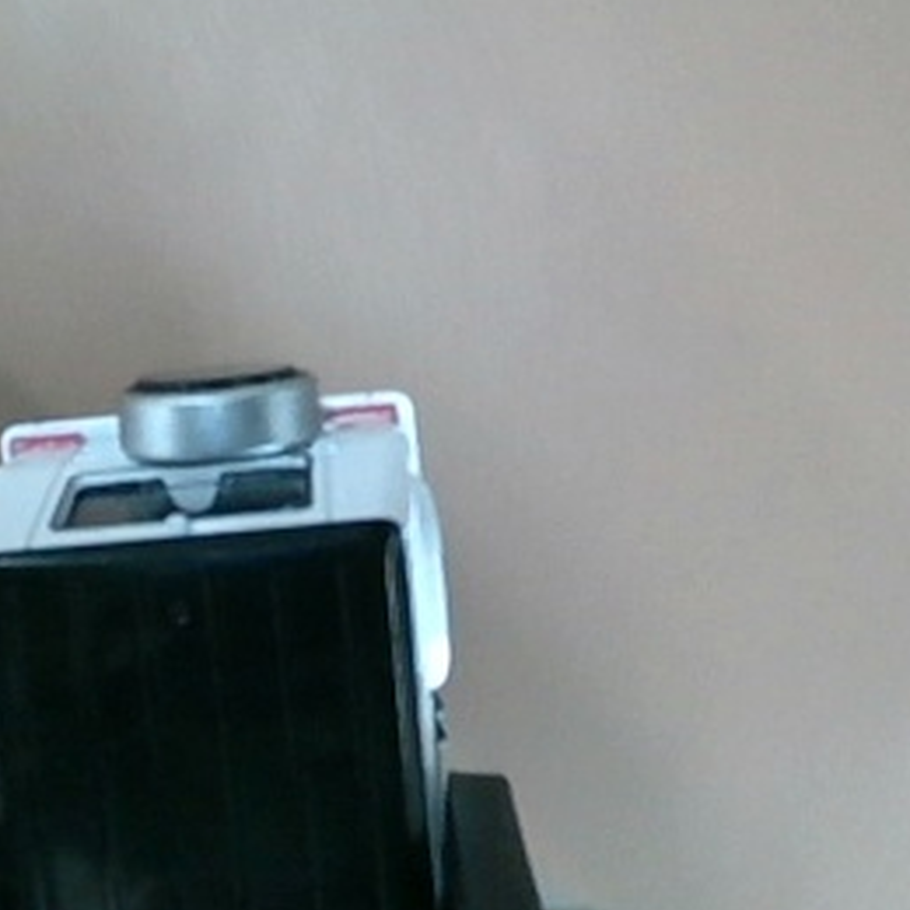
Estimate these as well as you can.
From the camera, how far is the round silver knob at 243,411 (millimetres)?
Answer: 144 millimetres
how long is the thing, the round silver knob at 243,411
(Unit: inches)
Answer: 0.9 inches
